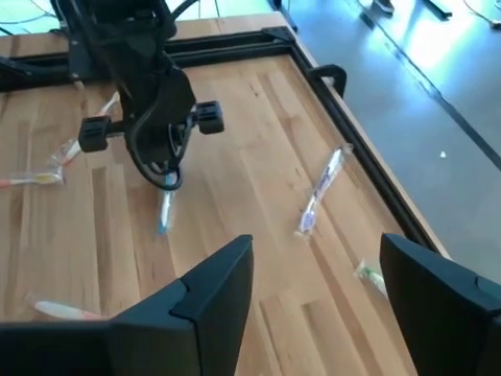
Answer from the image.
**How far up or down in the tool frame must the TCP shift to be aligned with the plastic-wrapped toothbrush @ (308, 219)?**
6.2 inches down

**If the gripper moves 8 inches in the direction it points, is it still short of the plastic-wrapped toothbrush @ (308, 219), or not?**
yes

